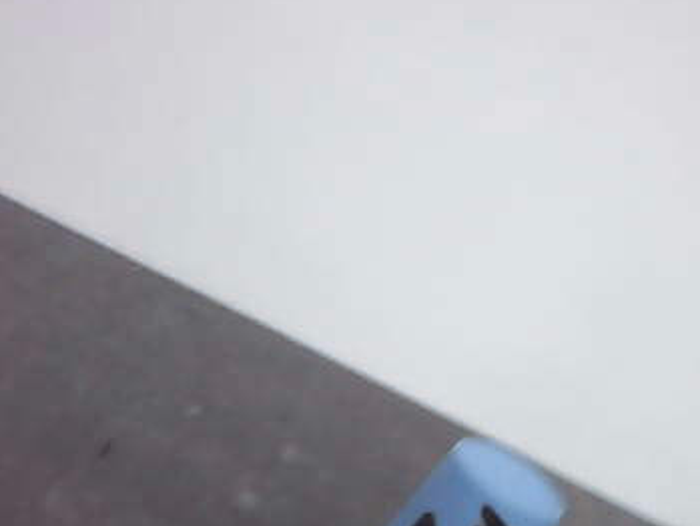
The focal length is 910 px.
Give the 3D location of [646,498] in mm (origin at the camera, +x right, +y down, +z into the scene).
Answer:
(265, 211, 782)

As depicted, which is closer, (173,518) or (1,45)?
(173,518)

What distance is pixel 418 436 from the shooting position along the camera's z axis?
2.293 ft

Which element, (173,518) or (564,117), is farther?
(564,117)

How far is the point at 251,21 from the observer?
27.58 inches

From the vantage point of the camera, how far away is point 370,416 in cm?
68.8

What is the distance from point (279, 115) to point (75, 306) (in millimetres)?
212

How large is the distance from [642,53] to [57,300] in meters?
0.456

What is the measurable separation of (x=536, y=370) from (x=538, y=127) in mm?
203

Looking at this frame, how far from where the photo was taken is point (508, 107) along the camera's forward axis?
70.5 cm

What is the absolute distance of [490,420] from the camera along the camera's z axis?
77.1 centimetres

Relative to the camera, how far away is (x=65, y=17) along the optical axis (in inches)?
27.89

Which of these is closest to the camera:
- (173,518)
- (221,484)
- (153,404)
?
(173,518)

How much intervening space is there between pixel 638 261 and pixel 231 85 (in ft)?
1.148

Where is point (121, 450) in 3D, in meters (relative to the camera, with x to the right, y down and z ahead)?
(-0.117, 0.097, 0.484)

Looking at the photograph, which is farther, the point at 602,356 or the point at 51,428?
the point at 602,356

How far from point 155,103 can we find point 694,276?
44.8 cm

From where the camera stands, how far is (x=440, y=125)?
0.711 metres

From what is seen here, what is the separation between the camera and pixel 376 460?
0.621 metres

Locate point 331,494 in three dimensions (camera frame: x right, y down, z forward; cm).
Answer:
(-1.1, 14.0, 54.5)

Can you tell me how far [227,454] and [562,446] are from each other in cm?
35.5

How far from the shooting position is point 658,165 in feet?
2.327

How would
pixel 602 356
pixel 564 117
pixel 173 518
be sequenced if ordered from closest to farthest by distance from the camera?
pixel 173 518 → pixel 564 117 → pixel 602 356
